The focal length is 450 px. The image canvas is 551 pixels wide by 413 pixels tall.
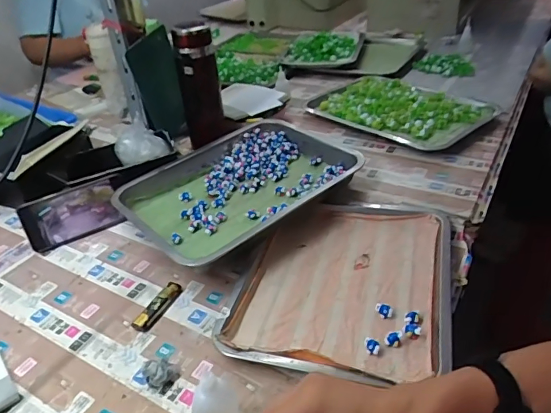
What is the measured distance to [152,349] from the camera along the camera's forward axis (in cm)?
53.6

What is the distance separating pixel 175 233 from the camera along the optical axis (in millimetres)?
667

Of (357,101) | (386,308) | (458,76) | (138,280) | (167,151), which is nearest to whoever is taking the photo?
(386,308)

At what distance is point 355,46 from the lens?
107.4 cm

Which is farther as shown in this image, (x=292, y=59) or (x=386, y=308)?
(x=292, y=59)

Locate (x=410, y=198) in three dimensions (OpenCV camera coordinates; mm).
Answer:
(200, -12, 676)

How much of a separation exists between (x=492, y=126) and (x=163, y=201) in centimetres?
59.1

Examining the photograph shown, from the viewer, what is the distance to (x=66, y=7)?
1.213 meters

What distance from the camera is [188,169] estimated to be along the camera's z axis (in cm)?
77.6

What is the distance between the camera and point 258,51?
1.134 m

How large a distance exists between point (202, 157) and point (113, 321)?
325mm

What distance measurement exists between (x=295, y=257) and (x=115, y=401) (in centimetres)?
28.4

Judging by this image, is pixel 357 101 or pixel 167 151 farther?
pixel 357 101

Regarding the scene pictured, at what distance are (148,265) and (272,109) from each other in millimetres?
374

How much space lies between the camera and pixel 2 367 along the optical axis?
20.62 inches

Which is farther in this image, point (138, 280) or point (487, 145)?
point (487, 145)

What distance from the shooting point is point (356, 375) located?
46.1 centimetres

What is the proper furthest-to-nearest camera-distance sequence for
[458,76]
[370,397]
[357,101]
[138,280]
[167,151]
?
[458,76]
[357,101]
[167,151]
[138,280]
[370,397]

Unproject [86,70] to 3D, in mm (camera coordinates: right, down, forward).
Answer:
(-487, -352, 1175)

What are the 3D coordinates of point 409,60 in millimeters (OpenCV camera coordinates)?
(315, -343, 1069)

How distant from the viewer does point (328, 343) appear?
20.27 inches

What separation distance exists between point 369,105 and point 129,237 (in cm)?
50.6

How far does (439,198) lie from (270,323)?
315 mm
